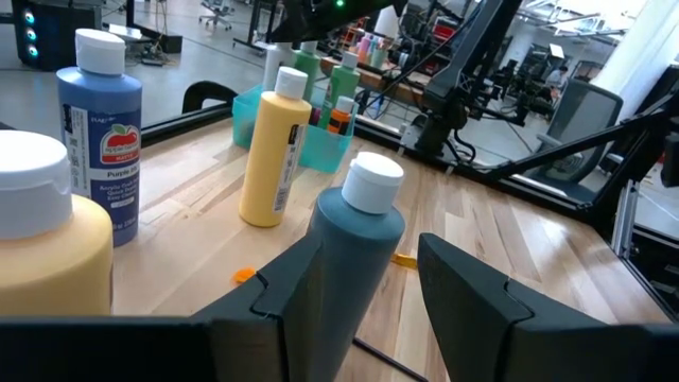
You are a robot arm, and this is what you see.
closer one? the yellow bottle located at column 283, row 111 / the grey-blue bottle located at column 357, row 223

The grey-blue bottle

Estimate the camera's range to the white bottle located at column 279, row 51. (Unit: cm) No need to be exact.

Approximately 57 cm

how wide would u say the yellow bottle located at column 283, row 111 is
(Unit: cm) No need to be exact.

Approximately 5 cm

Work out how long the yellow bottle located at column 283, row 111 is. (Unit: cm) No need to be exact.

Approximately 17 cm

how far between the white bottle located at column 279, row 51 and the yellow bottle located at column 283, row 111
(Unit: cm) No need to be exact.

Approximately 30 cm

